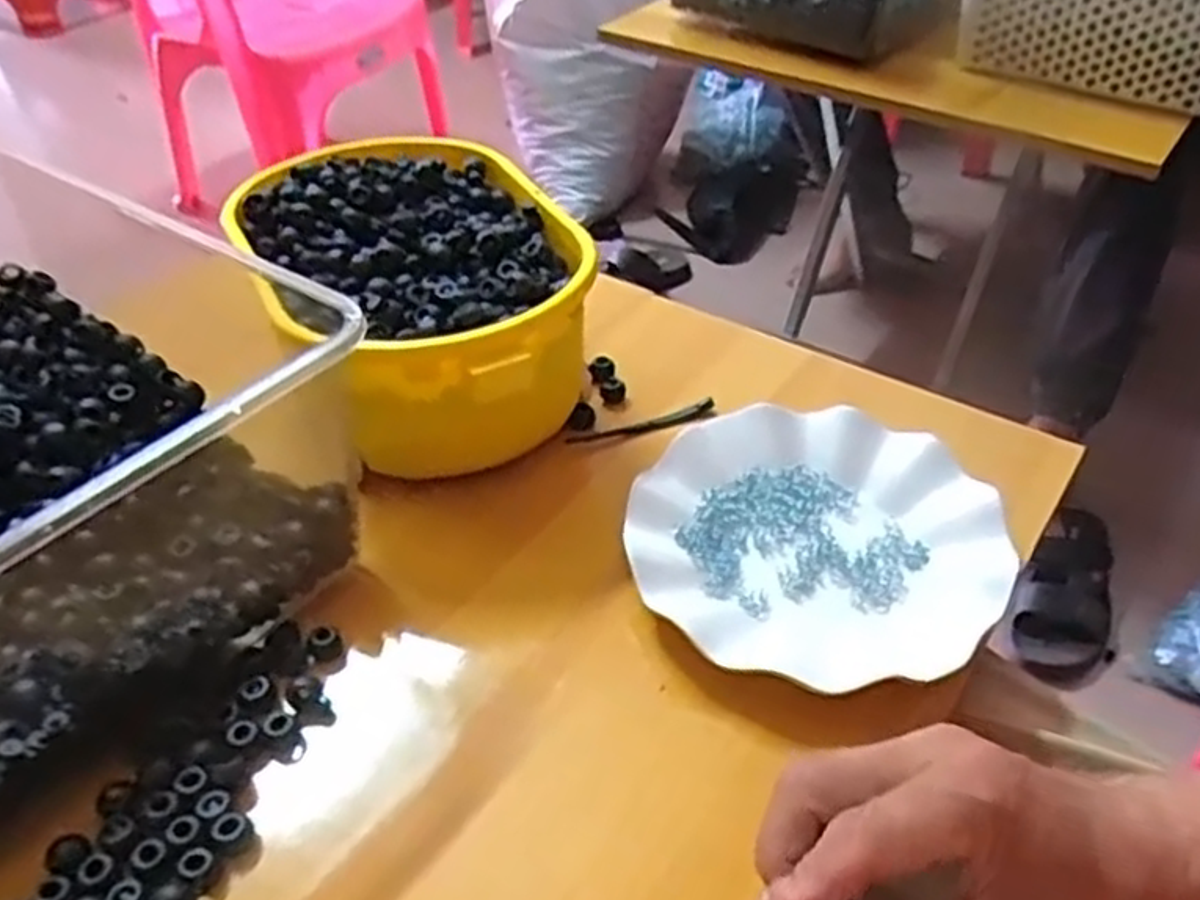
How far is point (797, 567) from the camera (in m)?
0.486
